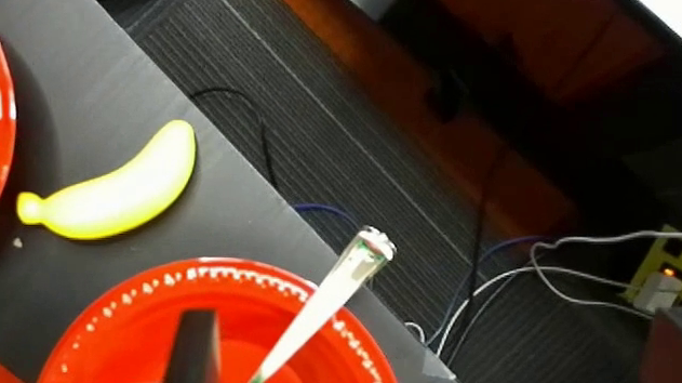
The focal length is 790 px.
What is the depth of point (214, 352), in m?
0.141
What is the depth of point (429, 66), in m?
1.134
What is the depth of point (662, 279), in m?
1.117
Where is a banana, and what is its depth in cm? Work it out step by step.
Pixel: (119, 192)
Opposite edges: (45, 226), (197, 153)
Size in pixels = √((197 − 45)² + (226 − 153)²) = 169 px
Real size ≈ 8.5 cm
Distance = focal length × real size / size in pixels = 790 × 8.5 / 169 = 39.7 cm
